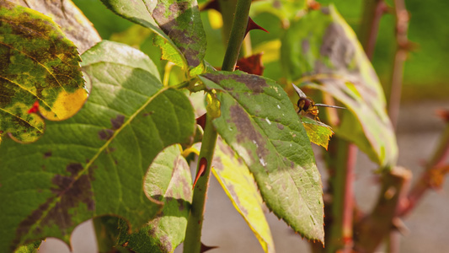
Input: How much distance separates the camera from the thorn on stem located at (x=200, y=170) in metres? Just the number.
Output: 0.177
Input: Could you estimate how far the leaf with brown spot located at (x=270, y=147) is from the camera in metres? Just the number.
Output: 0.157
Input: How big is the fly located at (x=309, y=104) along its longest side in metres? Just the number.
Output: 0.017
